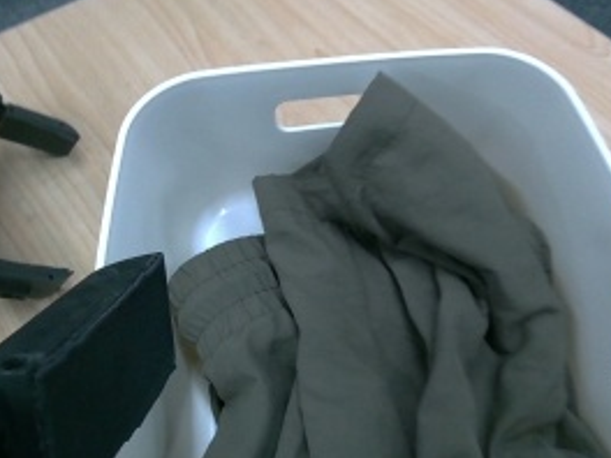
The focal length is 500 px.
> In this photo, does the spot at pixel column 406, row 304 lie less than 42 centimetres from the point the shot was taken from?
yep
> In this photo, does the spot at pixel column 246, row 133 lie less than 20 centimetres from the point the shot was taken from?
nope
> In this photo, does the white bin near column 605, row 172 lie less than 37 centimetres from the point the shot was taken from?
yep
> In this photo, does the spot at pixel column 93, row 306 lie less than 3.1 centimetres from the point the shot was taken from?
nope
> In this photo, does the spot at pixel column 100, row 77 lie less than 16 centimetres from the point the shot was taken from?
nope
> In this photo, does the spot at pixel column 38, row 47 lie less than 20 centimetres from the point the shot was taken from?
nope
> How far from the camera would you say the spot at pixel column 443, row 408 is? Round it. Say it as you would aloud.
seventeen centimetres
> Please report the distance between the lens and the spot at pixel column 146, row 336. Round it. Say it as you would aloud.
eight centimetres
